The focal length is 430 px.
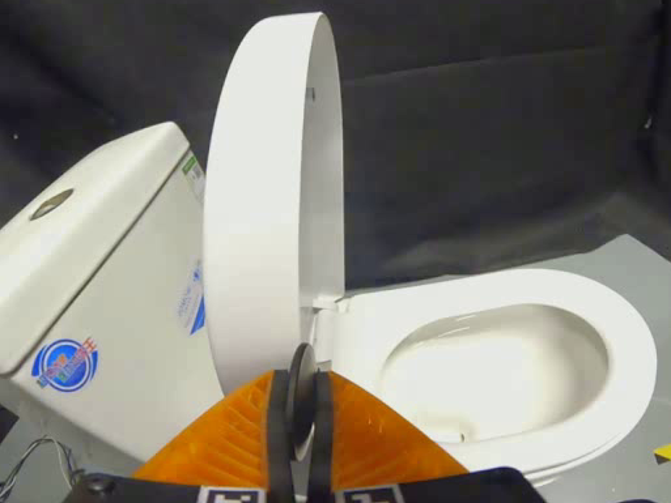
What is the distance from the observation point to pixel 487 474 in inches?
3.07

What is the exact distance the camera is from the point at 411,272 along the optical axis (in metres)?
1.135

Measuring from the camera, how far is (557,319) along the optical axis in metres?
0.466

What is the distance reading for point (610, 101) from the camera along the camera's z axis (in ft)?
2.714

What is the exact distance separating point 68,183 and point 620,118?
1.154 meters

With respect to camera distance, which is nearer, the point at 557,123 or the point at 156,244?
the point at 156,244

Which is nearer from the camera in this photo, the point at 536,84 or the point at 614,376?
the point at 614,376

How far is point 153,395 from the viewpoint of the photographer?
33.7cm

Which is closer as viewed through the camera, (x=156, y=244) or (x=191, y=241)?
(x=156, y=244)

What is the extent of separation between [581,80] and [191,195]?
876 mm

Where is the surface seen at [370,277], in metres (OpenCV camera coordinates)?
(0.096, 0.082, 1.154)

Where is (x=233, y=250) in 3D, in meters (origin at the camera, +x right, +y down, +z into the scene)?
(-0.033, 0.000, 0.135)

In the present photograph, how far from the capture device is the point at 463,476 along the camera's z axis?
79 millimetres

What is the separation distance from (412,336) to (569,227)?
0.822 meters

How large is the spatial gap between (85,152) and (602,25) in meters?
1.272

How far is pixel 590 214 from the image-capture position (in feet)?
3.504

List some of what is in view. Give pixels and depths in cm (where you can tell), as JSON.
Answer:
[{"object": "seat ring", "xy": [606, 325]}, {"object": "open bowl", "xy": [493, 371]}, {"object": "tank", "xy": [83, 272], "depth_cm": 28.4}]

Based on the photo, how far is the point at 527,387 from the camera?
0.484 metres
